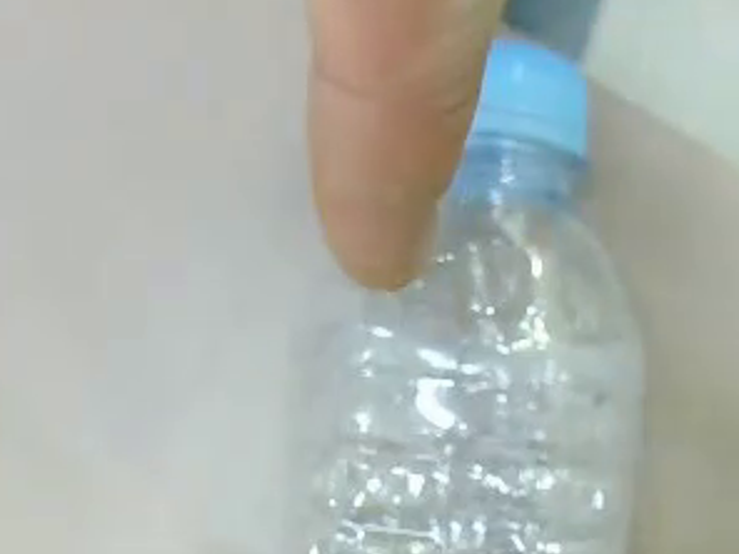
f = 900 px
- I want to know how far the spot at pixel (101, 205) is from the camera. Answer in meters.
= 0.186
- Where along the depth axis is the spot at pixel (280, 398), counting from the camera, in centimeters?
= 17.4
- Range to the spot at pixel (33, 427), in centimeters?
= 18.1
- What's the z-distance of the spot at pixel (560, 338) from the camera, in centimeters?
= 12.7
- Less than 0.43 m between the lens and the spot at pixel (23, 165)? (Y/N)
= Y.
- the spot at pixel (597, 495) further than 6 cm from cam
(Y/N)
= Y.
